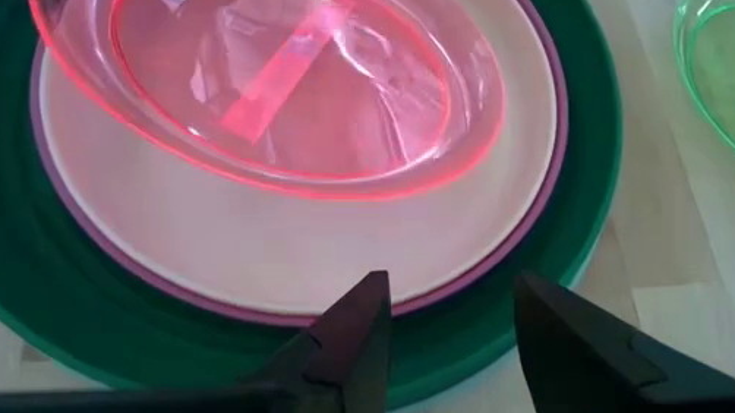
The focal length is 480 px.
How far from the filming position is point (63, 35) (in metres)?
0.167

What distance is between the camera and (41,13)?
0.546 ft

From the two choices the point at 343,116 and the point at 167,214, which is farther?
the point at 343,116

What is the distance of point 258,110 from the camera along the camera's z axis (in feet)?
0.620

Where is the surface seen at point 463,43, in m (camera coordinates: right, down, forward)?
(0.040, -0.067, 0.195)

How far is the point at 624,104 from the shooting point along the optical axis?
235 millimetres

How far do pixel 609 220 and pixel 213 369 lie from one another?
0.175 metres

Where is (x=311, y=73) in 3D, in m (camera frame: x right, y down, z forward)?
(-0.022, -0.053, 0.196)

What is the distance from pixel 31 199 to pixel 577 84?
8.12 inches

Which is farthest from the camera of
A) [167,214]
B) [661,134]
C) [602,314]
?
[661,134]

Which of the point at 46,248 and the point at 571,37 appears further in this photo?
the point at 571,37

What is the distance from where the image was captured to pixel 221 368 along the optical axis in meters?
0.144

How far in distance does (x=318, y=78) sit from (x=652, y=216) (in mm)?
163

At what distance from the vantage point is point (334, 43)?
0.200 metres

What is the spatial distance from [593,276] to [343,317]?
153 mm

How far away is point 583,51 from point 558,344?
162mm

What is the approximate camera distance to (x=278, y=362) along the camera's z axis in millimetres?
69

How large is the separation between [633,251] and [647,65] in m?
0.111

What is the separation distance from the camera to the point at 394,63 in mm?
198

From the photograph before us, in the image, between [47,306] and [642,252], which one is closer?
[47,306]

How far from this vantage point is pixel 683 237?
0.681ft

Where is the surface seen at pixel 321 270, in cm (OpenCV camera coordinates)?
(-1.5, 2.2, 16.2)

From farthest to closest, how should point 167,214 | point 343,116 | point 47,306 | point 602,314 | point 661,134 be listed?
point 661,134
point 343,116
point 167,214
point 47,306
point 602,314
